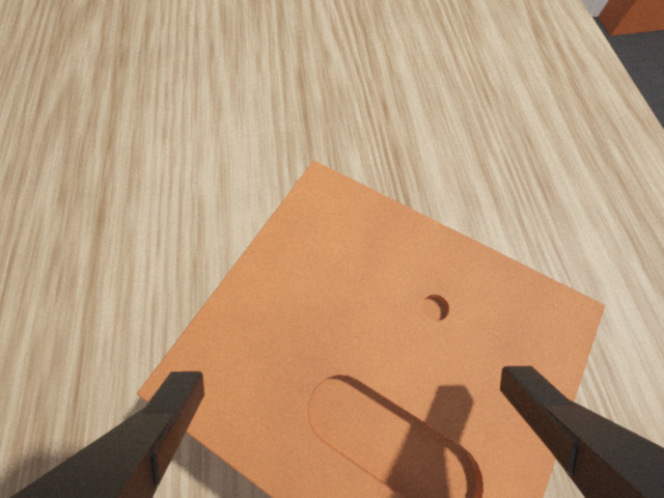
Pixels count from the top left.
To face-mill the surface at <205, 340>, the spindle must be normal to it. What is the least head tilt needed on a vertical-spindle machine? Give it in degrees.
0°.
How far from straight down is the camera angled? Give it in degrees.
23°.
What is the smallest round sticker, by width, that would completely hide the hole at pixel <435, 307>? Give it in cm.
1 centimeter.
